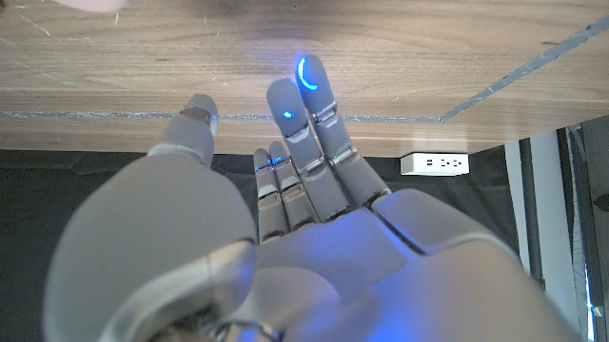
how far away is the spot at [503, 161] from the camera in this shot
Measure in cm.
52.8 centimetres
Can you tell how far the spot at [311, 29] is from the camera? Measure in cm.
16.7 centimetres
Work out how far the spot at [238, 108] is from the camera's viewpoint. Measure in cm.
30.8 centimetres
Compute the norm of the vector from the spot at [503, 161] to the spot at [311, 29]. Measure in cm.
61.9 centimetres
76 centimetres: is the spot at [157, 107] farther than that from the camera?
No
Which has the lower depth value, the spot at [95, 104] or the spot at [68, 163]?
The spot at [95, 104]
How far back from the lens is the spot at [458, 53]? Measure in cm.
18.9 centimetres
